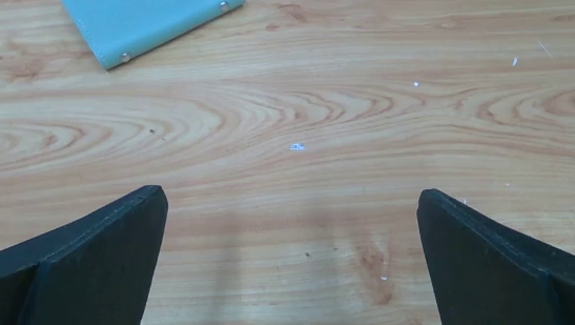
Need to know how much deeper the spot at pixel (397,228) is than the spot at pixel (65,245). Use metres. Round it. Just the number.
0.13
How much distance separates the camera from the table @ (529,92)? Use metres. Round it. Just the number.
0.26
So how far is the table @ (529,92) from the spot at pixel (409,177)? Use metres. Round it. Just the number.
0.09
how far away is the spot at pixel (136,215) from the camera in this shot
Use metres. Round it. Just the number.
0.13
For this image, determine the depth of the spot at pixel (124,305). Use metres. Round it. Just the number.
0.13
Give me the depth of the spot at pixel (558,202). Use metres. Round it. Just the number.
0.23
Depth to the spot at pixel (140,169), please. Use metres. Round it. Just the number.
0.25
